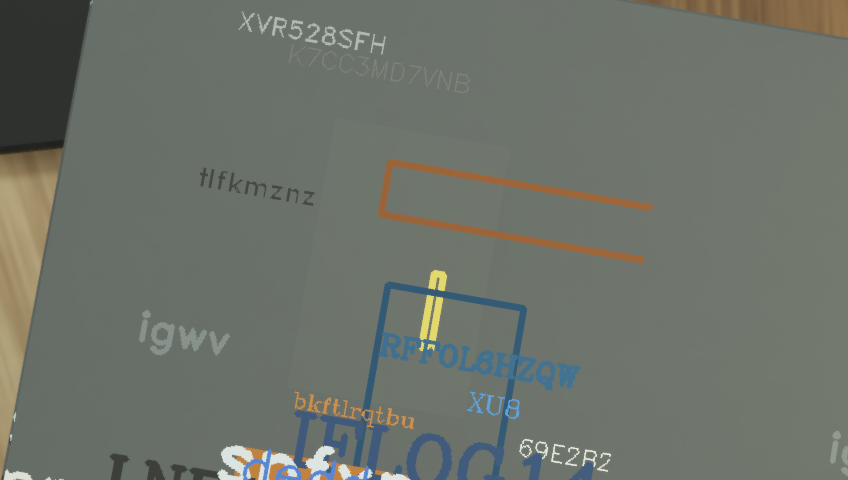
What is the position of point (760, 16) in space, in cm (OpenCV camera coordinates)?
(10.1, -6.7, 36.9)

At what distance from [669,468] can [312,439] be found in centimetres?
7.8

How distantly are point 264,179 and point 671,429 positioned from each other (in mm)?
105

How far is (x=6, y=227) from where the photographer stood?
366 mm

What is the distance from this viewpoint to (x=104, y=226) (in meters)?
0.271

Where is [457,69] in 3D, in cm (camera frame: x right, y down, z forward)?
(0.7, -3.8, 27.2)

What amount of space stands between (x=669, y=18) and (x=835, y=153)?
0.047 metres

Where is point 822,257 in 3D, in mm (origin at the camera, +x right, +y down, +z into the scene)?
(88, 4, 271)

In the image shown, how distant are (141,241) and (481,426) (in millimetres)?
85

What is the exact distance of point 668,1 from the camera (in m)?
0.369

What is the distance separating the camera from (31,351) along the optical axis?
0.886 feet

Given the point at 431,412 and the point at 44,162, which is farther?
the point at 44,162

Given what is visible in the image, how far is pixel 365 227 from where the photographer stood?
0.889ft

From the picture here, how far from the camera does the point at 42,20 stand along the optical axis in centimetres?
36.0

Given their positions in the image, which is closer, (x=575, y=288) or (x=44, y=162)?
(x=575, y=288)

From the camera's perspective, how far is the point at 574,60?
27.2cm

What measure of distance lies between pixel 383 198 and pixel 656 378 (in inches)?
2.83

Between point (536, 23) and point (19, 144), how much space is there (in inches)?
6.63

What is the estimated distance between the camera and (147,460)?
26.9 centimetres

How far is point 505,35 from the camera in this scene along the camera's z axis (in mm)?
273

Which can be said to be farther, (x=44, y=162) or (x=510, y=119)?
(x=44, y=162)
